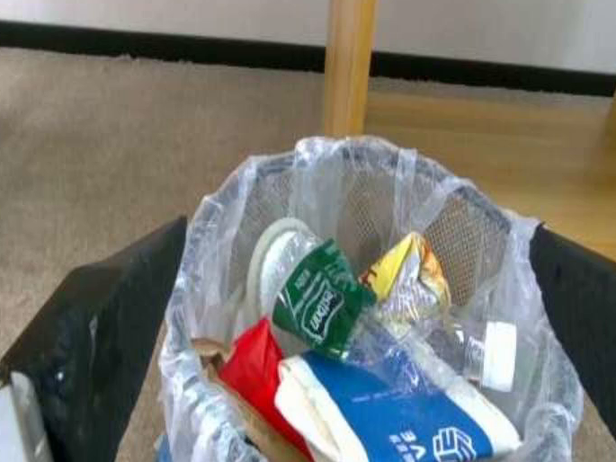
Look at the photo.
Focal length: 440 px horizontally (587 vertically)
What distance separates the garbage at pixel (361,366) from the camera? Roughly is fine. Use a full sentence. Measured from the camera, the garbage at pixel (361,366) is 29 cm away.
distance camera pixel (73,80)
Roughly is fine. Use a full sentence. From the viewpoint of this photo, pixel (73,80) is 99 cm away.
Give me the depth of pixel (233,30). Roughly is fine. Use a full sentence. Pixel (233,30) appears at a camera distance of 104 cm.
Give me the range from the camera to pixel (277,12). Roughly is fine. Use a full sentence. The camera sees pixel (277,12) at a depth of 102 cm.
